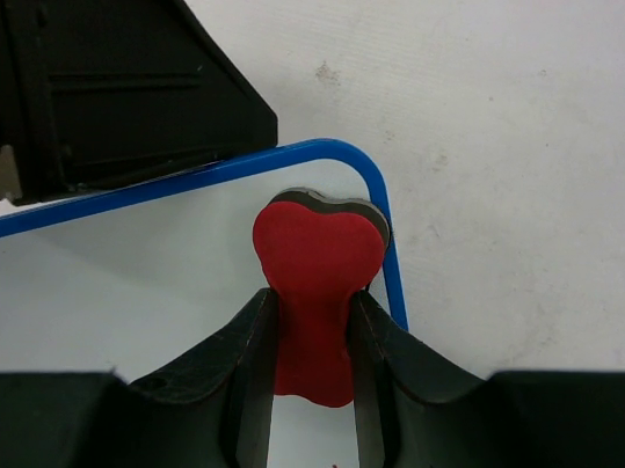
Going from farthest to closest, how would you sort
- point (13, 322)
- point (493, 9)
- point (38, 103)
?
1. point (493, 9)
2. point (13, 322)
3. point (38, 103)

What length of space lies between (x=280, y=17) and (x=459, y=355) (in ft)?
0.814

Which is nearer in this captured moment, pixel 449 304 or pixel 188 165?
pixel 188 165

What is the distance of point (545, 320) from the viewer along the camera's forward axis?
0.270m

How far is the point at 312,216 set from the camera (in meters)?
0.131

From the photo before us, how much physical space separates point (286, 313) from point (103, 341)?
0.071 m

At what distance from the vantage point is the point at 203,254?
5.79 inches

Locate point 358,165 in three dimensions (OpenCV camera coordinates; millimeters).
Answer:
(14, -21, 139)

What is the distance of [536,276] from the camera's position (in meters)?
0.274

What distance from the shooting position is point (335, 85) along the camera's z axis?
30.0 centimetres

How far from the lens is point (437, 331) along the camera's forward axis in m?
0.272

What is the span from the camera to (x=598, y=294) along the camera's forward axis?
0.888 feet

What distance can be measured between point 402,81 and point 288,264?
20.7 cm

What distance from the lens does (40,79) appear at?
0.301 ft

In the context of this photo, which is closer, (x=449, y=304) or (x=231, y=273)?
(x=231, y=273)

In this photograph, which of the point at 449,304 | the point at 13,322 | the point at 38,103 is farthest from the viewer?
the point at 449,304

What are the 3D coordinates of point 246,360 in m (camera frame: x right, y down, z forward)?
(-0.012, 0.024, 0.086)

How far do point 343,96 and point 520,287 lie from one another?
16.3 cm

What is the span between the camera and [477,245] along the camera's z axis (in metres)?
0.279

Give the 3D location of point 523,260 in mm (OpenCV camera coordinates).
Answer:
(129, 16, 276)

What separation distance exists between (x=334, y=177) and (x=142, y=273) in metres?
0.070

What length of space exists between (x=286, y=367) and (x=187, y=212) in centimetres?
5.7

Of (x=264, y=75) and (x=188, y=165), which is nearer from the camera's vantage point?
(x=188, y=165)
